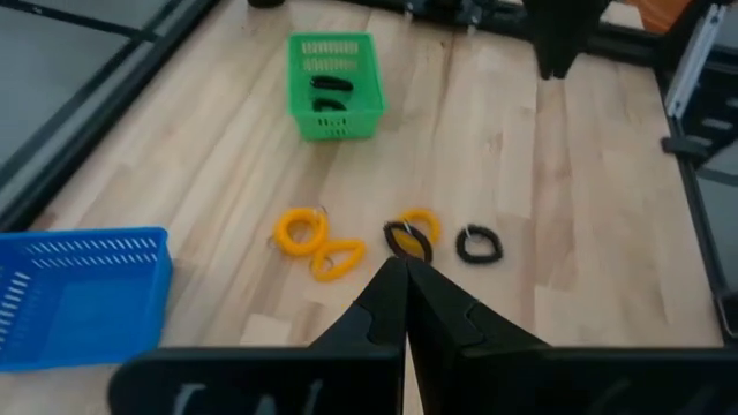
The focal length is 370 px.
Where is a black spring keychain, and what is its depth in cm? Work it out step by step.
Pixel: (473, 231)
Edges: (456, 244), (501, 244)
Apparent size = 501 - 456 = 45 px
Actual size: about 5.1 cm
Distance = focal length * actual size / apparent size = 370 * 5.1 / 45 = 41.9 cm
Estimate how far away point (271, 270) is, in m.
0.382
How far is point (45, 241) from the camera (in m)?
0.328
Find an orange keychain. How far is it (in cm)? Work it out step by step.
Pixel: (301, 214)
Edges: (273, 231), (328, 231)
Apparent size = 328 - 273 = 55 px
Actual size: about 5.6 cm
Distance = focal length * actual size / apparent size = 370 * 5.6 / 55 = 37.7 cm
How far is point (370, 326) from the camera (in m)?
0.065
